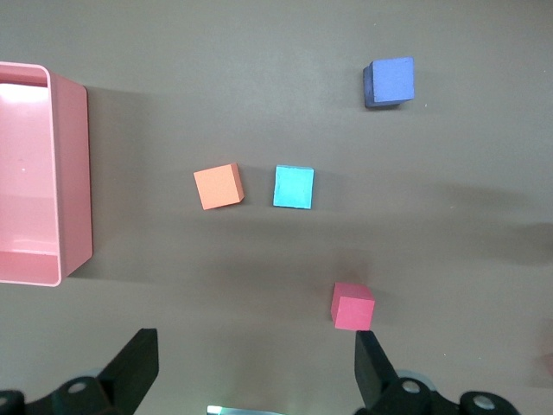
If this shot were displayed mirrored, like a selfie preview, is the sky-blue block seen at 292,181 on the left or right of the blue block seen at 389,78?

right

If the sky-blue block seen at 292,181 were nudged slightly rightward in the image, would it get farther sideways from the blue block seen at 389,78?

no

